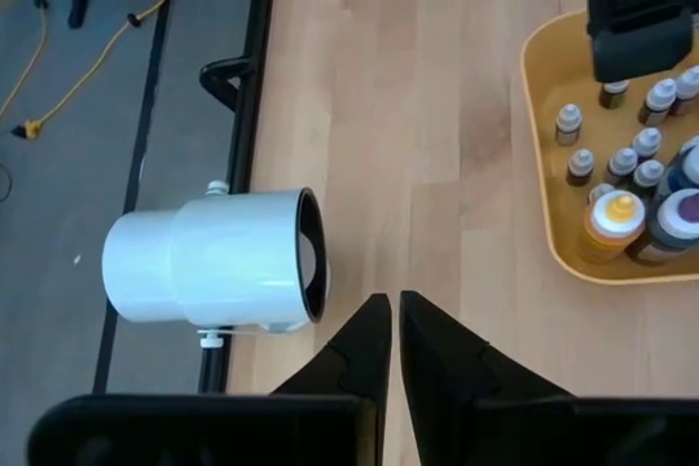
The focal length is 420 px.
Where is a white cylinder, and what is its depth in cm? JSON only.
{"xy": [220, 256], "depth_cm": 29.0}
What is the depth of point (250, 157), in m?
0.489
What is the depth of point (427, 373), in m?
0.077
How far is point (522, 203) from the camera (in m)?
0.369
